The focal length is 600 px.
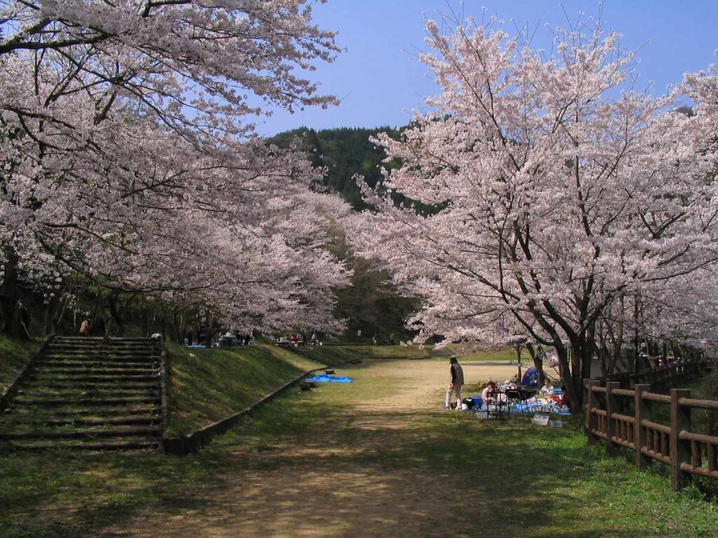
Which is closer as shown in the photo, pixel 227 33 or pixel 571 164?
pixel 227 33

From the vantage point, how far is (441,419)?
43.3 ft

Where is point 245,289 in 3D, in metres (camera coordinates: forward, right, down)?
(12.69, -2.40, 0.44)

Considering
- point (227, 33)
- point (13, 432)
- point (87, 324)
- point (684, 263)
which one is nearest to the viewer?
point (227, 33)

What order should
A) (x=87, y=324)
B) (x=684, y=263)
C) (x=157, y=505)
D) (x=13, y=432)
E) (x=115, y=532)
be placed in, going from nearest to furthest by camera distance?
(x=115, y=532) → (x=157, y=505) → (x=13, y=432) → (x=684, y=263) → (x=87, y=324)

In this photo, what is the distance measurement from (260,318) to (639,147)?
747 inches

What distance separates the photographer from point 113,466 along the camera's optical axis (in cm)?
806

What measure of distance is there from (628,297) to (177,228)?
10.5 meters

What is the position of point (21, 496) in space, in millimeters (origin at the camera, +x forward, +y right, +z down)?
(6340, -3573, 2408)

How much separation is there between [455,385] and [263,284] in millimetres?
6025

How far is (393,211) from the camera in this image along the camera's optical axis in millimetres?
11453

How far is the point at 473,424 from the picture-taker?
12.3 meters

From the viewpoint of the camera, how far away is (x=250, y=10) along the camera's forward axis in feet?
22.9

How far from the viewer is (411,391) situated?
20.0 meters

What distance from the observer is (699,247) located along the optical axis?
10.4 metres

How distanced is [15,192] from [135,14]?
3.95 m

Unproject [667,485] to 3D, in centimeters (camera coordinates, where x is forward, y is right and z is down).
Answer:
(652, 335, 235)

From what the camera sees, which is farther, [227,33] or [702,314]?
[702,314]

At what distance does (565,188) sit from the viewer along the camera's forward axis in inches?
439

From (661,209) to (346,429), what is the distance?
7.24 m

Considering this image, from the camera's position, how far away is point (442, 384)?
22.2 metres

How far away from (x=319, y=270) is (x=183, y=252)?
1785 cm
